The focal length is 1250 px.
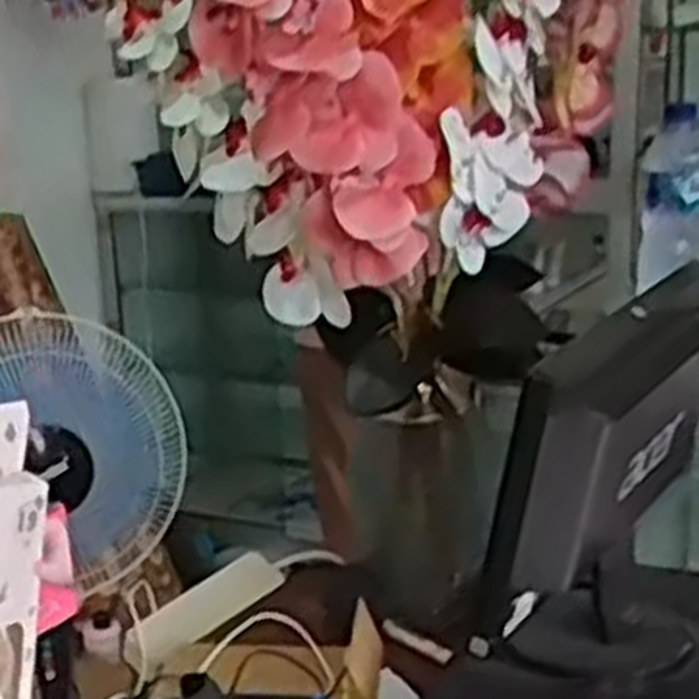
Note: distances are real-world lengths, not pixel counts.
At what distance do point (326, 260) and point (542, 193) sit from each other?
0.21m

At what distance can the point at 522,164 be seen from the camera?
3.648 ft

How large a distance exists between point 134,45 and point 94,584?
4.813 feet

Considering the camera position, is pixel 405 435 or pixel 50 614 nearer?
pixel 50 614

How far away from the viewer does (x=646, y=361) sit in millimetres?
975

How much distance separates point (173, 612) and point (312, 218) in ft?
1.34

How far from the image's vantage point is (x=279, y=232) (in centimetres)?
114.1

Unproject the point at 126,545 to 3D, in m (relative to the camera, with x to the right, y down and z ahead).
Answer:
(-0.448, 0.395, 2.462)

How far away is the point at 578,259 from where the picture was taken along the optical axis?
2.65 m

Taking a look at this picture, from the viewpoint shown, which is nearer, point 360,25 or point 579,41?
point 360,25

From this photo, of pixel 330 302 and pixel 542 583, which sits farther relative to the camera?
pixel 330 302

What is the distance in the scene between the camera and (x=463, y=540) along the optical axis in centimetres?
121.6

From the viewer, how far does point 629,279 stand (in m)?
1.37

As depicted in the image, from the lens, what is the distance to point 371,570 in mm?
1217

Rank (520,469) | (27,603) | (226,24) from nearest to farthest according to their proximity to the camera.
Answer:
(27,603), (520,469), (226,24)

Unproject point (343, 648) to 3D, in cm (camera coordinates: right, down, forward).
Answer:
(-0.5, 27.2, 112.2)

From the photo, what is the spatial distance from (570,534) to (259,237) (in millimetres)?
422

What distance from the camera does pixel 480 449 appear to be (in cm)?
122.5

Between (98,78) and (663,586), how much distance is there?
6.773 feet

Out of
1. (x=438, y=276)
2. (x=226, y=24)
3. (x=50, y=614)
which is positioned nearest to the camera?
(x=50, y=614)

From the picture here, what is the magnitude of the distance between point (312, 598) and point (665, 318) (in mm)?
448

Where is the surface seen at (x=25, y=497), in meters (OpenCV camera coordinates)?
(-0.104, 0.047, 0.392)

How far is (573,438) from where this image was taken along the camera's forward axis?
0.86 meters
